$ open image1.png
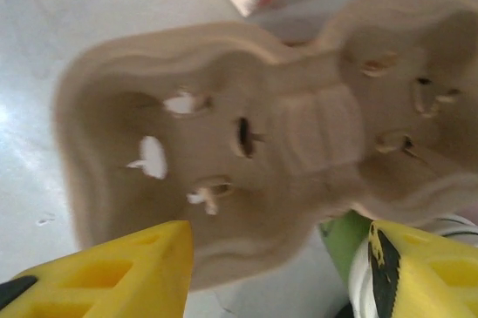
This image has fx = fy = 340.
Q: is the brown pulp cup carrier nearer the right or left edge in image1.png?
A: Right
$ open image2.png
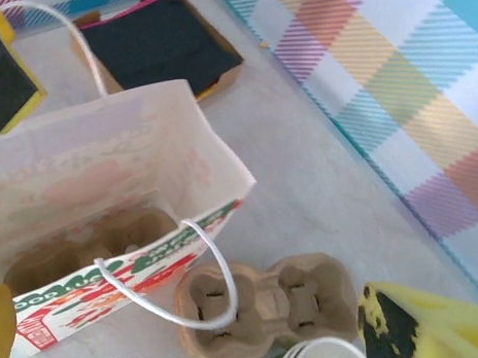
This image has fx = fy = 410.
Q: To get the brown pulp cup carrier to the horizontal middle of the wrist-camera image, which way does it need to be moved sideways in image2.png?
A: Right
